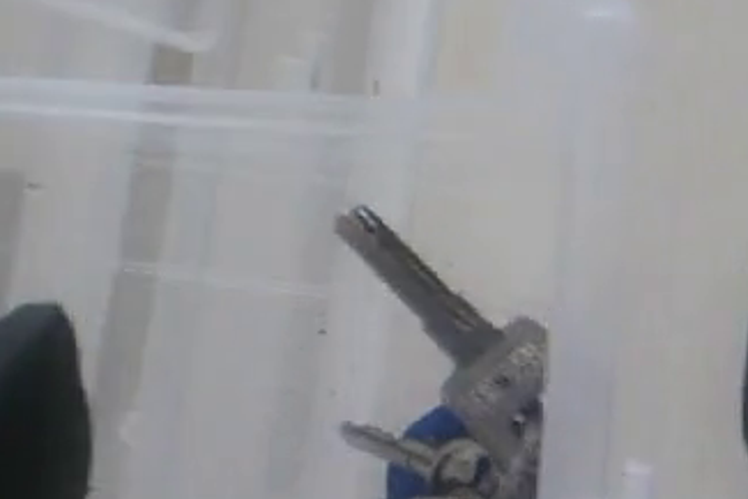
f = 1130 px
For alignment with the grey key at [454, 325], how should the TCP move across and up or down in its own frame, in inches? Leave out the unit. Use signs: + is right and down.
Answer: 0.4, 1.6
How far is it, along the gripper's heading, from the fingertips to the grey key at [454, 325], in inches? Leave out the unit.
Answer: 3.8
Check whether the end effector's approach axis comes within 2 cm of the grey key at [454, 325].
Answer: No
